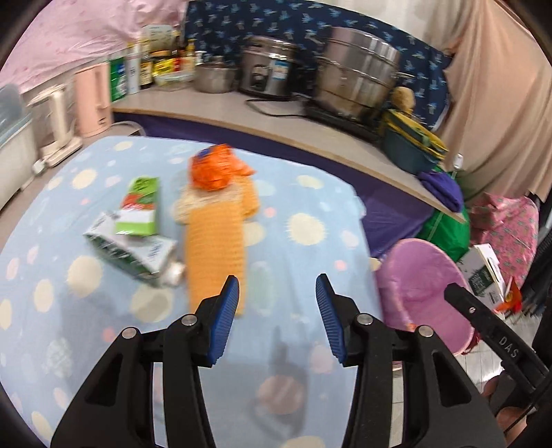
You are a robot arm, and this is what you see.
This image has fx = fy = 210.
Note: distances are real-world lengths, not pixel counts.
- dist point column 342, row 209 to point column 350, row 284? No need to be exact.
- 163 mm.
- Check the photo: how much farther is point column 342, row 209 than point column 350, row 284? No need to be exact.
- 111 mm.
- Let me know whether point column 362, row 143 is farther from the camera than 300 mm. (yes/no)
- Yes.
- Which has more distance from the camera: point column 208, row 201 or point column 189, row 344?
- Point column 208, row 201.
